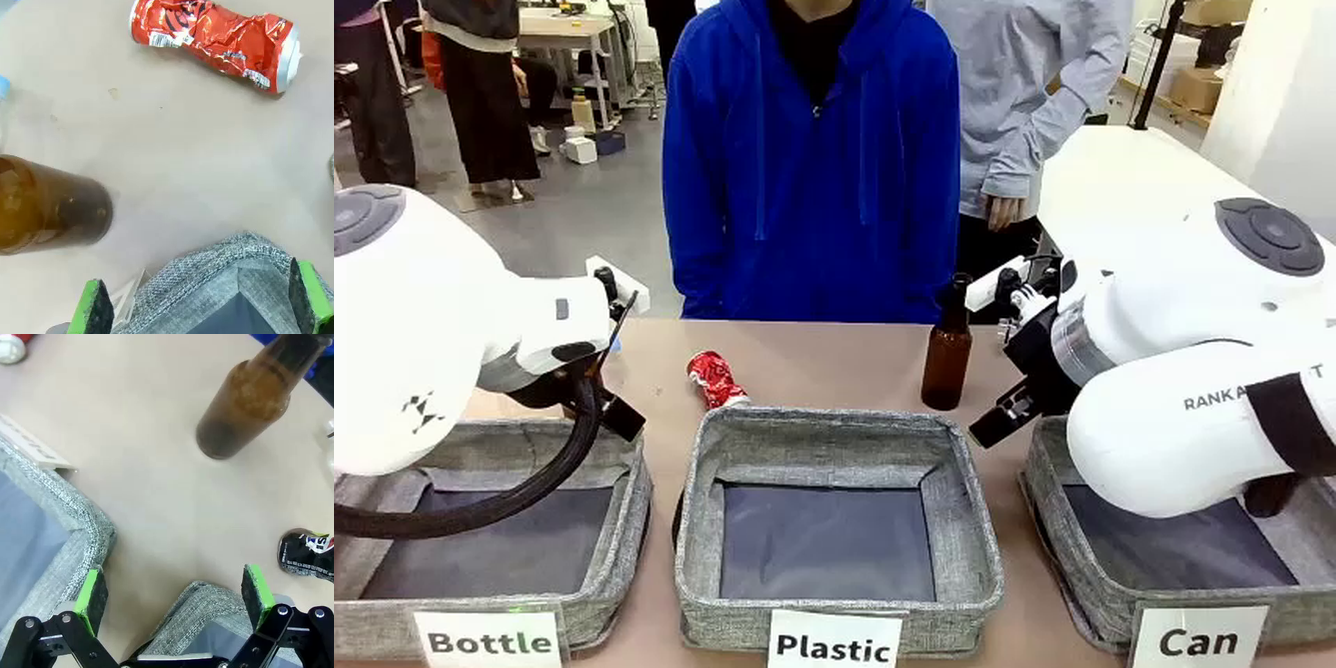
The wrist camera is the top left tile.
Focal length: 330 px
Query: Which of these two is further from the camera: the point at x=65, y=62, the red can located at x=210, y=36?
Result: point at x=65, y=62
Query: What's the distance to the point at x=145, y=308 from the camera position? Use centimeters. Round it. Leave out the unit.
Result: 18
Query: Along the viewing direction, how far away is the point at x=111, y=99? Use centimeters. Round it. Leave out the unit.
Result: 27
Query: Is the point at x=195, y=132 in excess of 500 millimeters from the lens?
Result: No.
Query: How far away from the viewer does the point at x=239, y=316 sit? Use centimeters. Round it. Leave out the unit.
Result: 21
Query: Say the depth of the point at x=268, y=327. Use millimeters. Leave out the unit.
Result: 207
